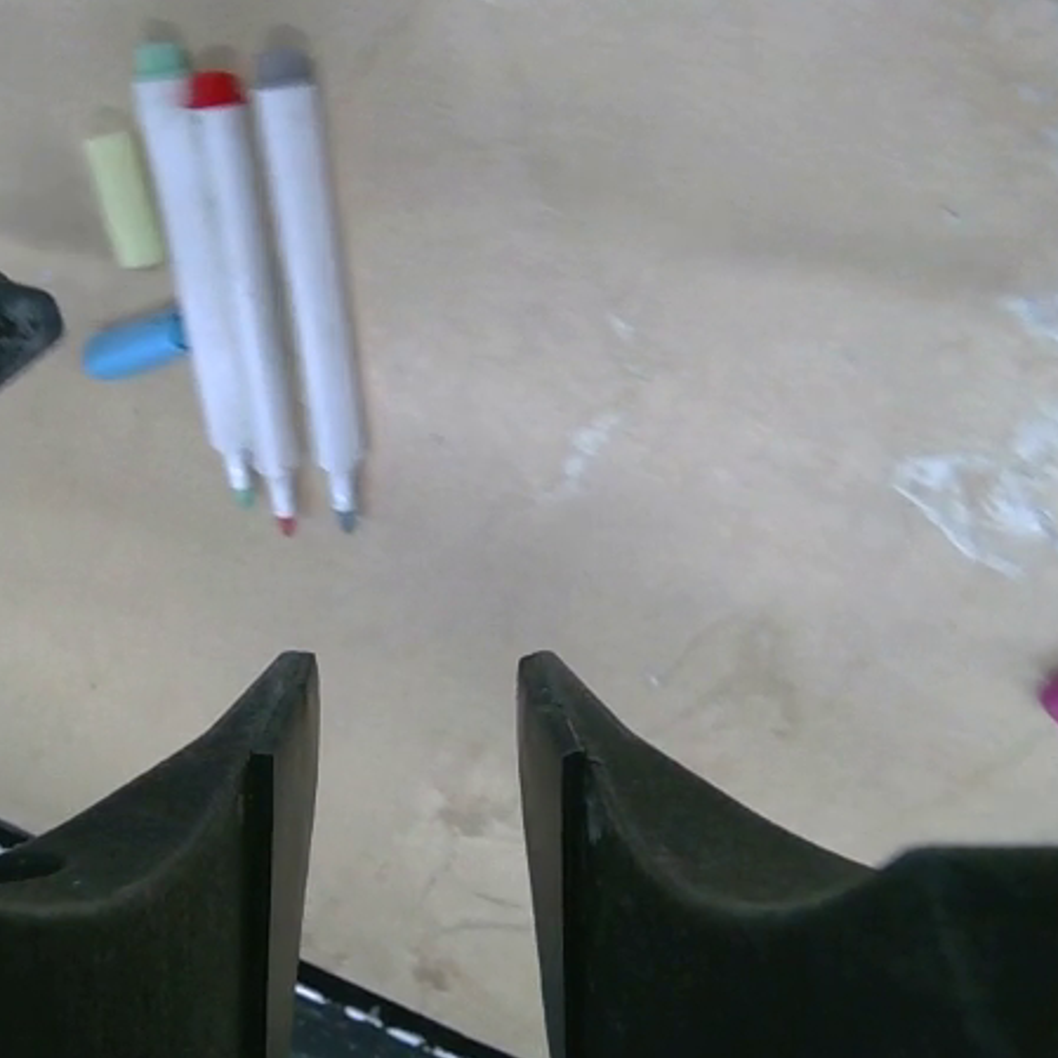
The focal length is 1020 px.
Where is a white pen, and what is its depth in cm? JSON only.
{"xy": [288, 95], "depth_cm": 21.0}
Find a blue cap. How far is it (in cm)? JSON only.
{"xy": [128, 347], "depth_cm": 25.8}
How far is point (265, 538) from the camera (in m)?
0.28
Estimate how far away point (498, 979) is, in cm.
33.8
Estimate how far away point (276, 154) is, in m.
0.22
